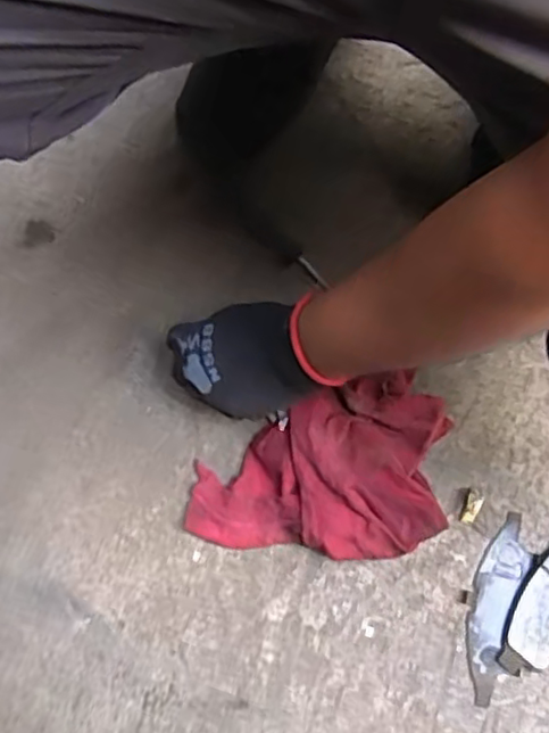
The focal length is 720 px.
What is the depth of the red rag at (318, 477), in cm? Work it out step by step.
Opposite edges: (183, 514), (446, 516)
Actual size ≈ 20.9 cm
Apparent size = √((446 - 183)² + (516 - 514)²) = 263 px
Distance from the camera = focal length × actual size / apparent size = 720 × 20.9 / 263 = 57.2 cm
